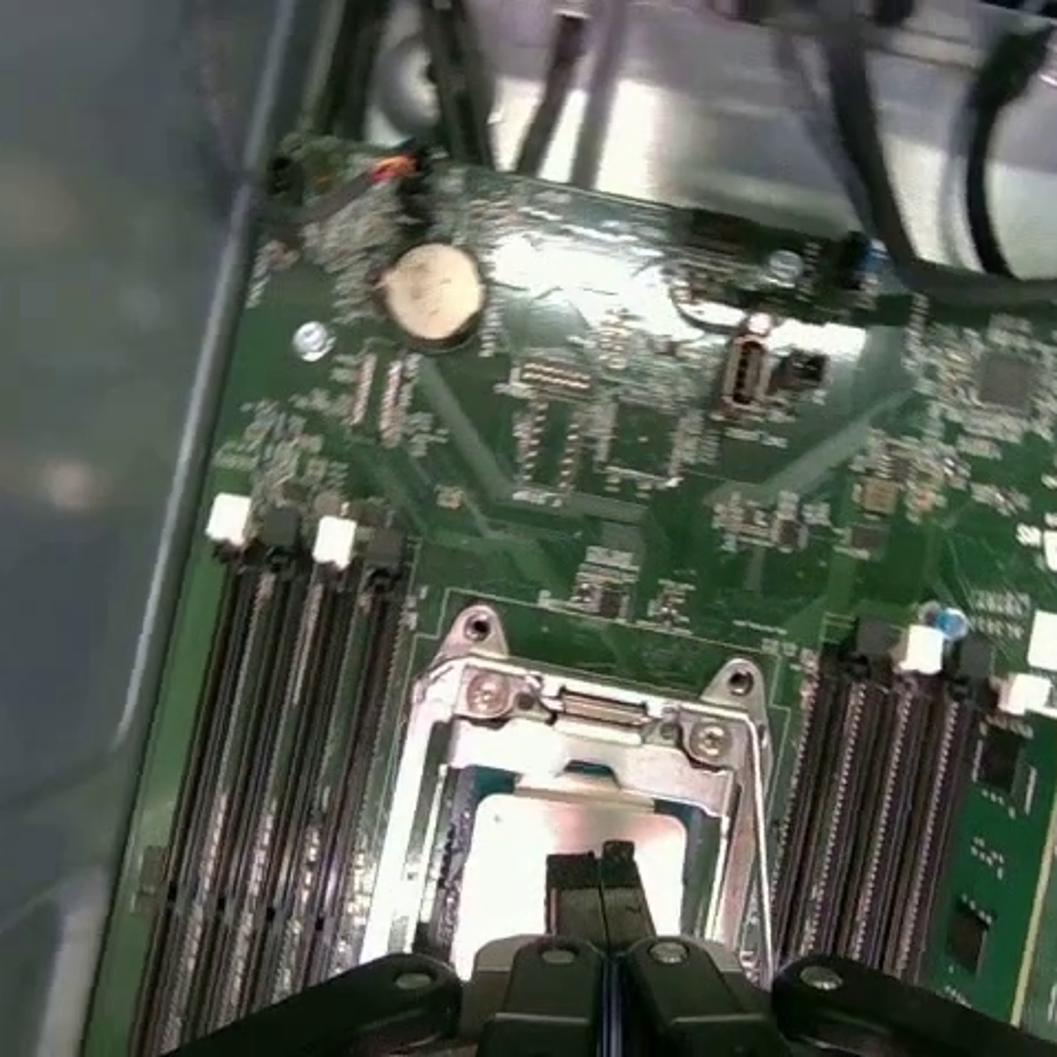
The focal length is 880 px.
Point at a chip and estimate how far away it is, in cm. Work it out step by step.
Position in the image: (1005, 375)
Opposite edges: (979, 375), (1032, 387)
Apparent span = √((1032 − 979)² + (387 − 375)²) = 54 px
Actual span ≈ 1.2 cm
Depth = focal length × actual span / apparent span = 880 × 1.2 / 54 = 19.6 cm
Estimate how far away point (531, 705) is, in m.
0.18
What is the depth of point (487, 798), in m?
0.17
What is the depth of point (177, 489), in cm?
17.6
